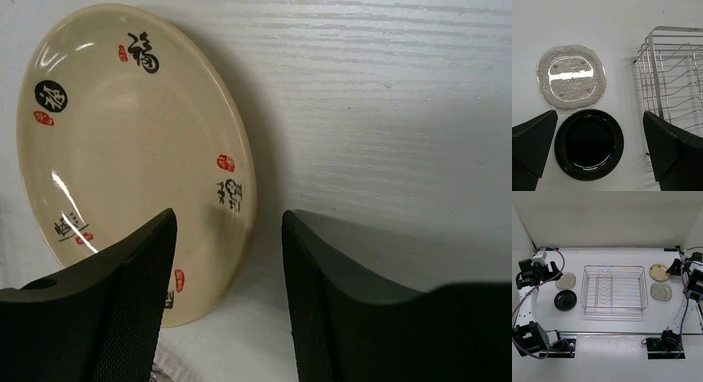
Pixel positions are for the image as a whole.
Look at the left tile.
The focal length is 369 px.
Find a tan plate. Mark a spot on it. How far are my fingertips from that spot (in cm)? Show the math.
Where the fingertips would meet: pixel (229, 218), depth ≈ 14.9 cm
Tan plate: pixel (122, 143), depth ≈ 18.9 cm
Forward = object depth - fingertip depth = 18.9 - 14.9 = 4.0 cm
Right of the fingertips ≈ -5.6 cm
Down from the fingertips ≈ -3.4 cm
Total distance = √(forward² + right² + down²) = √(4.0² + (-5.6)² + (-3.4)²) = 7.7 cm
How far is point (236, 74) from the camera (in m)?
0.148
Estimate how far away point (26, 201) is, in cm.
24.9
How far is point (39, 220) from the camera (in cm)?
21.3
